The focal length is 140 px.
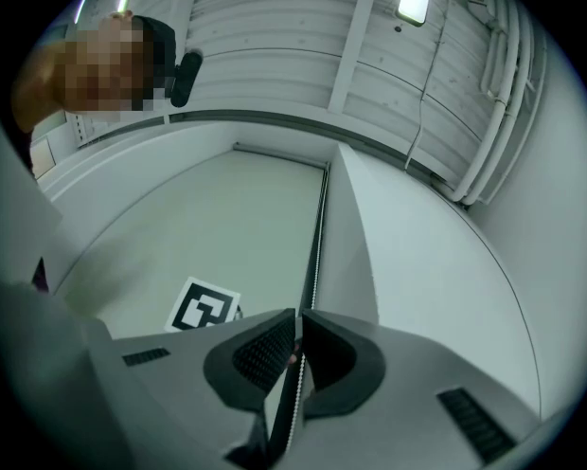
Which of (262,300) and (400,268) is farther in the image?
(262,300)

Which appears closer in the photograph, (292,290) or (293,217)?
(292,290)

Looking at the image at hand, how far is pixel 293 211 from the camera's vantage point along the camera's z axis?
55.1cm

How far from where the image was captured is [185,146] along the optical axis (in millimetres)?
567

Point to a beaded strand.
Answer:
(296, 405)

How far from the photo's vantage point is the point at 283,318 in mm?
92

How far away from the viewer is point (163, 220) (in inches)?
15.36

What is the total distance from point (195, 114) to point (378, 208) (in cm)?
182.8

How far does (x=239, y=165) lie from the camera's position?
777mm

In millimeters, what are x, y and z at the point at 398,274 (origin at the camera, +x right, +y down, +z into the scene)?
(122, 46, 142)

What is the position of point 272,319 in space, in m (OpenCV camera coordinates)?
(-0.014, 0.058, 0.089)

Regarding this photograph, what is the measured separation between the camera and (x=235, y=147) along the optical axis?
94.9 cm

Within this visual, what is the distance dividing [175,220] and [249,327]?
1.663 feet

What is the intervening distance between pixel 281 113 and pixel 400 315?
4.191 feet

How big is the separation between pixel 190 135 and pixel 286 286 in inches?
34.41

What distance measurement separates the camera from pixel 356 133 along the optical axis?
97.3 centimetres

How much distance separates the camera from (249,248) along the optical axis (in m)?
0.392

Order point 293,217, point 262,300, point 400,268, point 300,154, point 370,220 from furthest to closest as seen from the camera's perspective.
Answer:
1. point 300,154
2. point 293,217
3. point 262,300
4. point 370,220
5. point 400,268
